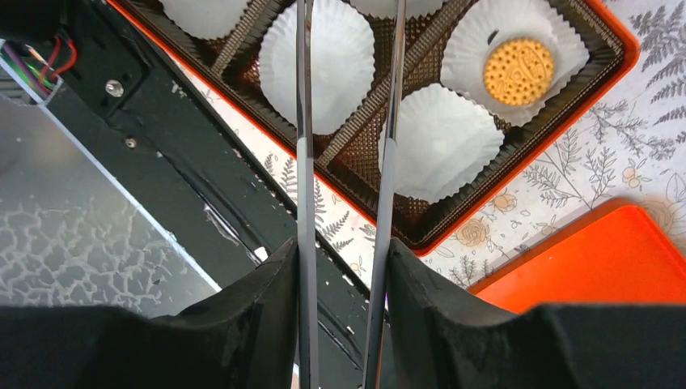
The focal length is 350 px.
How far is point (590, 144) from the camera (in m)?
0.28
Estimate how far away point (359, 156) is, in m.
0.30
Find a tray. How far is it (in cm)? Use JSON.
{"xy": [220, 58], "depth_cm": 25.3}
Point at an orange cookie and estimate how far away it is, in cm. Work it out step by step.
Pixel: (520, 64)
Opposite edges: (484, 72), (552, 72)
Size in pixels = 552 - 484 = 68 px
Real size ≈ 4.7 cm
Depth = focal length · real size / size in pixels = 350 · 4.7 / 68 = 24.2 cm
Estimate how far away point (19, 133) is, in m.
0.35
